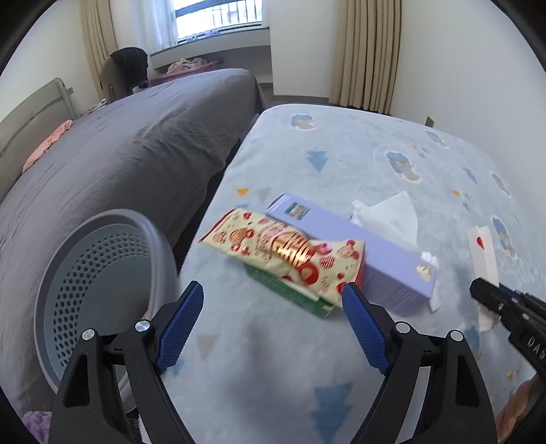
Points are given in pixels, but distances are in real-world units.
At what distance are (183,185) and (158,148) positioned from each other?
0.424 feet

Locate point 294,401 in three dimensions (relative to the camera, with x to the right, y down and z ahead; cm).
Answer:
(1.5, 12.8, 11.6)

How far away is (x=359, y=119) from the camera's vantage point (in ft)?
1.308

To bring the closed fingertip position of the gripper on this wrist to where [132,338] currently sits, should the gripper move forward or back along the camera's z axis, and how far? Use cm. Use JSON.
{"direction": "back", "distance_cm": 7.3}

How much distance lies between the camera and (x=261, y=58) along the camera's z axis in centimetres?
172.8

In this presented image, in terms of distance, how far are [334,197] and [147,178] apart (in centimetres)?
38.9

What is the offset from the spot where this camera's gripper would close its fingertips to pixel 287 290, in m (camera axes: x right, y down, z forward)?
(0.011, 0.013, 0.025)

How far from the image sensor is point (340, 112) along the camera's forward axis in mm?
422

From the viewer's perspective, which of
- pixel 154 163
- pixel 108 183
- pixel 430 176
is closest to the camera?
pixel 430 176

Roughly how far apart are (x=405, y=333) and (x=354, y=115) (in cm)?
47.9

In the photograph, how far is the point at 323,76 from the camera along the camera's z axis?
142.3cm

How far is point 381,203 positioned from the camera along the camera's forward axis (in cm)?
19.9

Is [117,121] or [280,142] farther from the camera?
[117,121]

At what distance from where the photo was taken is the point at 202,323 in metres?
0.157

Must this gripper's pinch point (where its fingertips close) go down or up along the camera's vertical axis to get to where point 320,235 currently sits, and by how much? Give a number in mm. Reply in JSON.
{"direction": "up", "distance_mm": 30}

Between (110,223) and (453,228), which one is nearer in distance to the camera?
(453,228)

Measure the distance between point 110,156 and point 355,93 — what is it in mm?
1747

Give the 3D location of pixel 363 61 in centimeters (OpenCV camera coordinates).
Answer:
(70.0, -129.8, 113.1)

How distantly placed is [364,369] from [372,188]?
214 millimetres

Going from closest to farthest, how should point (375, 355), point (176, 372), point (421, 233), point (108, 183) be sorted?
point (375, 355) < point (176, 372) < point (421, 233) < point (108, 183)

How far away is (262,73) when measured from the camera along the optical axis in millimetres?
1889

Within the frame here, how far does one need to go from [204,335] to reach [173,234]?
1.361 feet

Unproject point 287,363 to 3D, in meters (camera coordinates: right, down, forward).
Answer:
(0.010, 0.102, 0.136)

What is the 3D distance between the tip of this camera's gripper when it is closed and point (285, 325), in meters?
0.050

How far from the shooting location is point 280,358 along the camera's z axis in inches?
5.45

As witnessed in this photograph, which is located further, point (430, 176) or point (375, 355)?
point (430, 176)

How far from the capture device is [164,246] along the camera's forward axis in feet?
0.625
